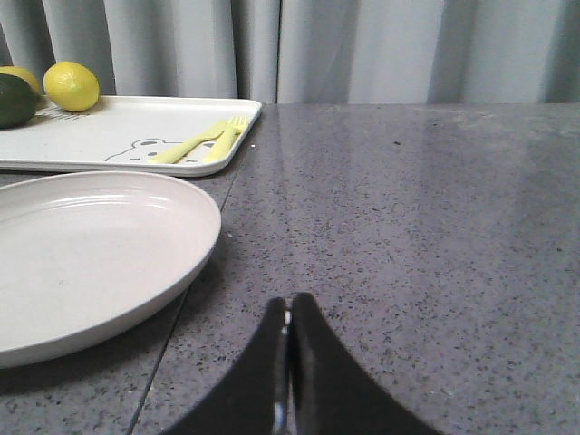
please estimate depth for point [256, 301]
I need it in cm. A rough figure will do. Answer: 25 centimeters
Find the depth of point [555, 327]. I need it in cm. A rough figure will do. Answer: 23 centimeters
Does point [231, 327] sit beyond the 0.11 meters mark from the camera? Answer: yes
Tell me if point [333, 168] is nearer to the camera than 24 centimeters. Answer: no
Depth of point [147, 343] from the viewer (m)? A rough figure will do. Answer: 0.22 meters
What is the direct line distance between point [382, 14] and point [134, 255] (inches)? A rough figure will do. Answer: 21 inches
